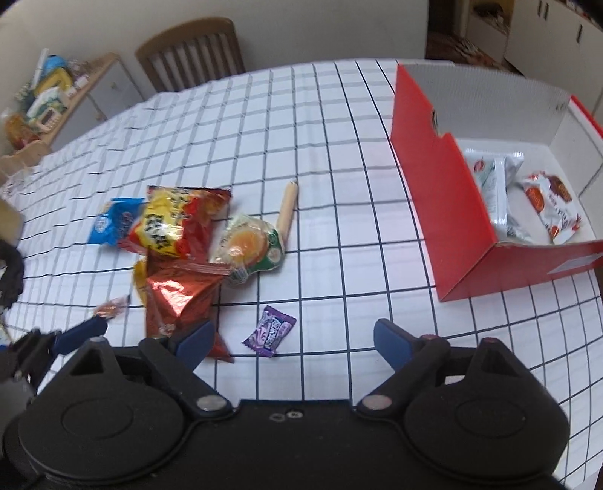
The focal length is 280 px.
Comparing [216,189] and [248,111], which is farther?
[248,111]

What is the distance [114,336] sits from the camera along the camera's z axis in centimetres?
25.1

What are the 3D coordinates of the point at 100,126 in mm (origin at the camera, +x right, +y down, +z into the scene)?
(-444, -297, 472)

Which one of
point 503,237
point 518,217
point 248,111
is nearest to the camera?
point 503,237

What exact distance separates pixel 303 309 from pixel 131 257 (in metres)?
0.213

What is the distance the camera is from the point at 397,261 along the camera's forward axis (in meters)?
0.240

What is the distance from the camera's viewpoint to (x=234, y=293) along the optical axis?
252 millimetres

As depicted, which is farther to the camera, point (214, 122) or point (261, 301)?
point (214, 122)

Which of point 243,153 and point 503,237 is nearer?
point 503,237

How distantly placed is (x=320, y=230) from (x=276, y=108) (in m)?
0.219

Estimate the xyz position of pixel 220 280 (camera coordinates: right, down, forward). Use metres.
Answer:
(-0.058, 0.018, 0.210)

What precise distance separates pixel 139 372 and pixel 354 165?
0.935ft

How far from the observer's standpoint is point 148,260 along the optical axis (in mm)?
214

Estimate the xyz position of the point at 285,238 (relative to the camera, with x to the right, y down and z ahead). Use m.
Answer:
(-0.010, -0.017, 0.264)

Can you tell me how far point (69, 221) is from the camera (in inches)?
13.74

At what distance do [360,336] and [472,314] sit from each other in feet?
0.337

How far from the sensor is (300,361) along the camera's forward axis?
0.216m

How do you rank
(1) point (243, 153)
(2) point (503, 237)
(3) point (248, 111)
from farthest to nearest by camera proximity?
(3) point (248, 111) → (1) point (243, 153) → (2) point (503, 237)

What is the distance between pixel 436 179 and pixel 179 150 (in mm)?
337

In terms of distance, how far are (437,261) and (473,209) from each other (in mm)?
80

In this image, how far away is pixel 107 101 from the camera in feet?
2.443

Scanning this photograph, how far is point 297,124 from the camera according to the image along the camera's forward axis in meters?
0.342

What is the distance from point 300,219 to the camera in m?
0.275
